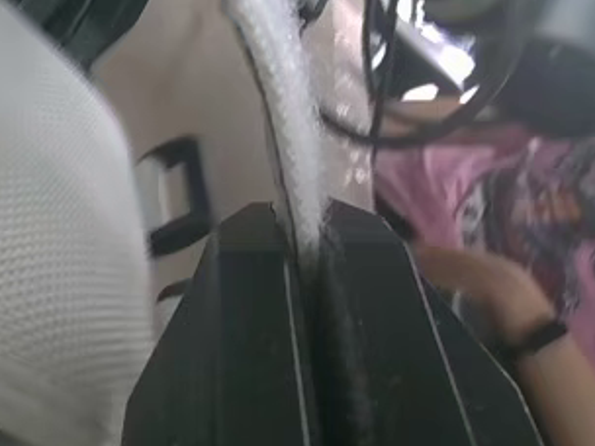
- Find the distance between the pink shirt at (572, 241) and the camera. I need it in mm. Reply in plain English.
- The camera depth at the pink shirt at (572, 241) is 872 mm.
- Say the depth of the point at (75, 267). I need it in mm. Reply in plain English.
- The picture puts the point at (75, 267) at a depth of 101 mm.
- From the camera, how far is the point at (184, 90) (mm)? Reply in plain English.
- The point at (184, 90) sits 273 mm from the camera.
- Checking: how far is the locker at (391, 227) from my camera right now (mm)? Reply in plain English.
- I don't see the locker anywhere in the frame.
